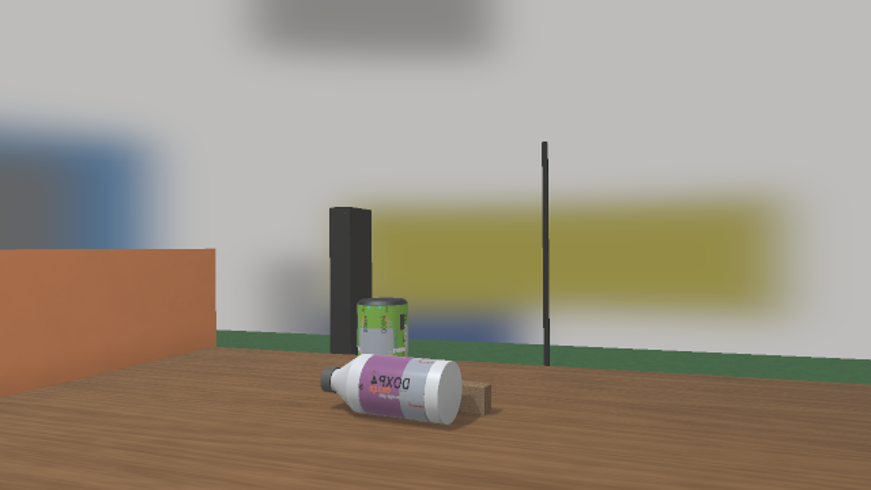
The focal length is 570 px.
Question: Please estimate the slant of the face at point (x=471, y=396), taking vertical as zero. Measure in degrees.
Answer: 0

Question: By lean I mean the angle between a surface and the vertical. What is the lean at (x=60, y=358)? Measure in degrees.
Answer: 0

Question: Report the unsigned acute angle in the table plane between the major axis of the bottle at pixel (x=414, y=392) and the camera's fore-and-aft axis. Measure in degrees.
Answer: 65

